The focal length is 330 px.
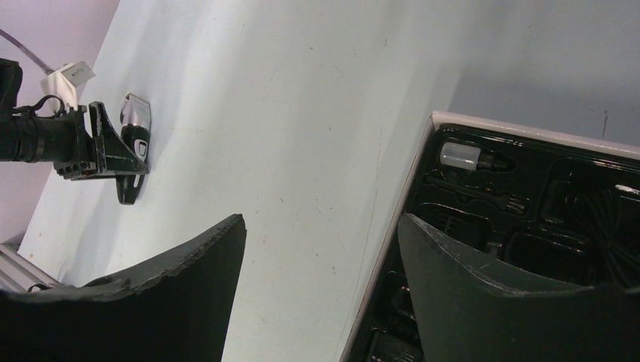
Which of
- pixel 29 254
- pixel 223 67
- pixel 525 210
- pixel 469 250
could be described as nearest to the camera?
pixel 469 250

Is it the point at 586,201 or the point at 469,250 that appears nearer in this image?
the point at 469,250

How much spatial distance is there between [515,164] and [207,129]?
1.340 feet

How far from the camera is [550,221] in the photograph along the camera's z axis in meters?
0.27

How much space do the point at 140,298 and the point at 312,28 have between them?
45.8 cm

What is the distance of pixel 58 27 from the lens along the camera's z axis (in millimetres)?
669

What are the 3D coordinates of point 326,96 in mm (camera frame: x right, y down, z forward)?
(5, -110, 416)

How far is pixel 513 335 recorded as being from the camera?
0.06m

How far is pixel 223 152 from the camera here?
0.47 meters

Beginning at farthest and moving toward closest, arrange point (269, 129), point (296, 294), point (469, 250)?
point (269, 129), point (296, 294), point (469, 250)

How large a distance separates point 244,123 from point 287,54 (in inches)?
4.56

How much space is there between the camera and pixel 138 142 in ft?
1.71

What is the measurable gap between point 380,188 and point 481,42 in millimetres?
193

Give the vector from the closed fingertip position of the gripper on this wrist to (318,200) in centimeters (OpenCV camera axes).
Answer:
(-0.5, 0.5, 23.7)

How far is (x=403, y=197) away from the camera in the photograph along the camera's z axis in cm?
29.2

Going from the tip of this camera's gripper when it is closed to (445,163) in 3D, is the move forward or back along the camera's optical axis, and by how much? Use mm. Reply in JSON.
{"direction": "forward", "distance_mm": 135}

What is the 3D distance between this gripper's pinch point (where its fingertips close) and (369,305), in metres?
0.16

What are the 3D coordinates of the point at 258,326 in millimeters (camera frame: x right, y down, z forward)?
(-76, 170, 381)

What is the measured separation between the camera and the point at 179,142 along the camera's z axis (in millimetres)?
510

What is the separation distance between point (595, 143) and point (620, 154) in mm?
18

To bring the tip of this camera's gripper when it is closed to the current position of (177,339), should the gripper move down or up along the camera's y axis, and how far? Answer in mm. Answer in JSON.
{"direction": "down", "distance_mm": 22}

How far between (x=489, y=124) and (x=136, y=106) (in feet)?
1.69

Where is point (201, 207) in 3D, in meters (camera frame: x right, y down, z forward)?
(-0.172, 0.035, 0.460)

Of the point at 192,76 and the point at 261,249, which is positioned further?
the point at 192,76

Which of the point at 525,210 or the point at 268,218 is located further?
the point at 268,218

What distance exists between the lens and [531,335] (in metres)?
0.06

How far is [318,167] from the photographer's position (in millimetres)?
397
